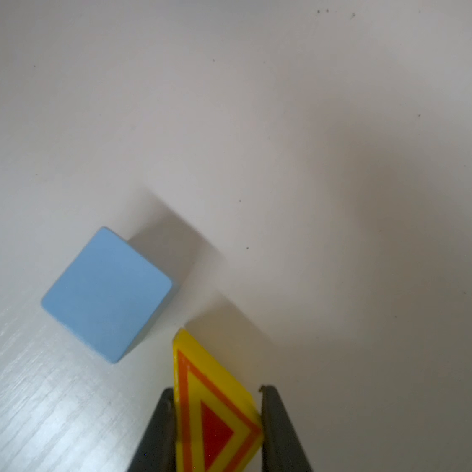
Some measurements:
- Can you estimate how wide the pale blue block near (105, 299) actually is? Report lengths in cm.
= 3.2
- From where this photo was taken, how far away is the pale blue block near (105, 299)? Report lengths in cm.
= 9.2
